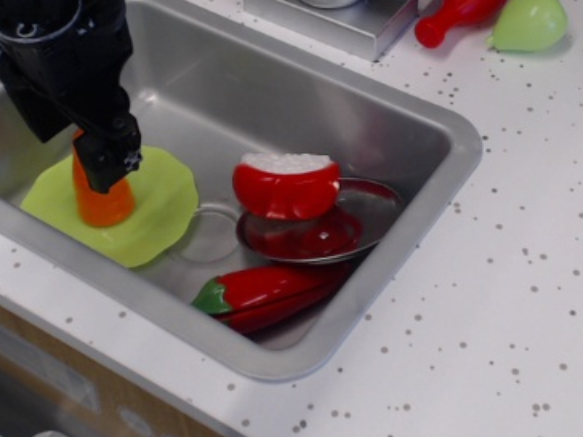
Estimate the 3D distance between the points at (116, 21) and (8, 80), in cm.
7.2
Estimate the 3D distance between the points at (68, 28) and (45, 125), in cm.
11.3
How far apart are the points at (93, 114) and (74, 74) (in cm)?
2.1
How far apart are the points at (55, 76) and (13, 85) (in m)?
0.052
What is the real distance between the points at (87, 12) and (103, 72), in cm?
4.0
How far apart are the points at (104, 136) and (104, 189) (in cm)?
4.2
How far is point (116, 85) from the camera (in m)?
0.455
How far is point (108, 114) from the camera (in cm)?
44.5
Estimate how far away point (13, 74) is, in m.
0.479
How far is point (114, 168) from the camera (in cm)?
48.8
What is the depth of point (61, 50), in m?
0.430
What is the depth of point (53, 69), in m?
0.433
